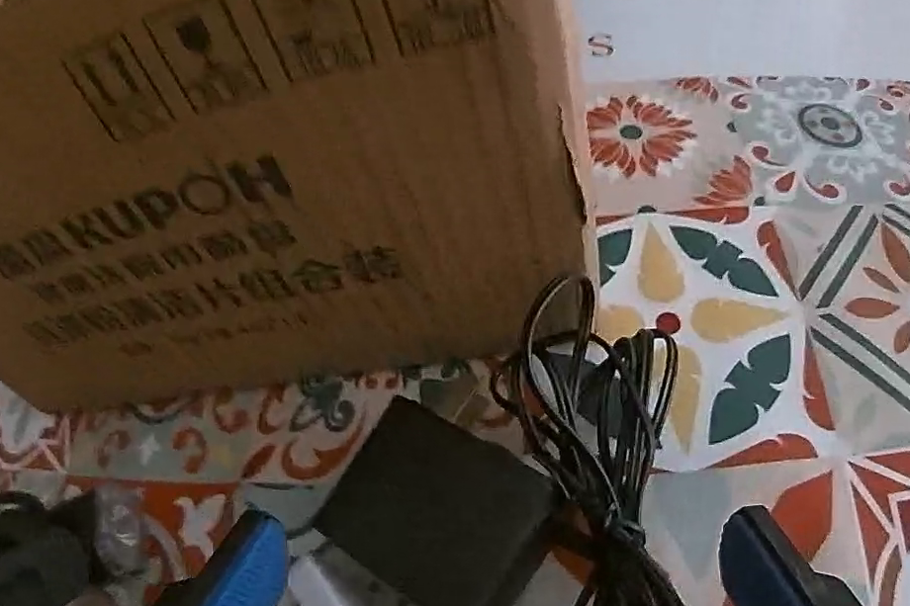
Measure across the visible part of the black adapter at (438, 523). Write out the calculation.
Physical size: about 4.1 cm
Opposite edges: (396, 589), (491, 443)
Size in pixels = sqrt((491 - 396)^2 + (589 - 443)^2) = 174 px
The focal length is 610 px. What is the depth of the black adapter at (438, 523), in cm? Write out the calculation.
Depth = focal length * physical size / size in pixels = 610 * 4.1 / 174 = 14.4 cm
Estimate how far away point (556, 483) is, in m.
0.14
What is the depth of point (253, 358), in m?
0.18
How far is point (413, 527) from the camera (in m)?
0.14
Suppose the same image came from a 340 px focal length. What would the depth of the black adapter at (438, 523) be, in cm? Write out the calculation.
Depth = focal length * physical size / size in pixels = 340 * 4.1 / 174 = 8.0 cm
